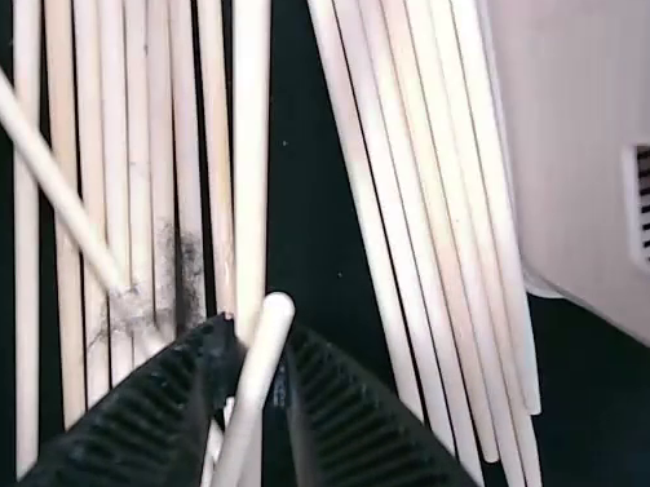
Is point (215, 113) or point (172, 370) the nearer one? point (172, 370)
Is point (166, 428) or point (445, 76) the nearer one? point (166, 428)
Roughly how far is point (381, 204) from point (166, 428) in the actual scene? 8.4 centimetres
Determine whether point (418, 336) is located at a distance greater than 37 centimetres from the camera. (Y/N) N
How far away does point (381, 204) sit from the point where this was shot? 15.7 centimetres
